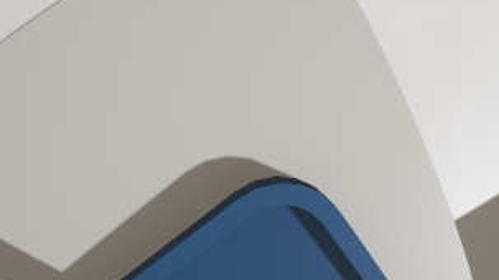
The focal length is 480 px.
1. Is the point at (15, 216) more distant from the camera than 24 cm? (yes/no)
no
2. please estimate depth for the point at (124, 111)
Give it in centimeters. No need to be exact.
17 cm
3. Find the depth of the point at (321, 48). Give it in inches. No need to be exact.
7 in
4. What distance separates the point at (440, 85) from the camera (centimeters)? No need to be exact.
18 cm
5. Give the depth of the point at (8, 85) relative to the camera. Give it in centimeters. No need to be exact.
16 cm
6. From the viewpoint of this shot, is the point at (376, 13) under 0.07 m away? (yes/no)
no
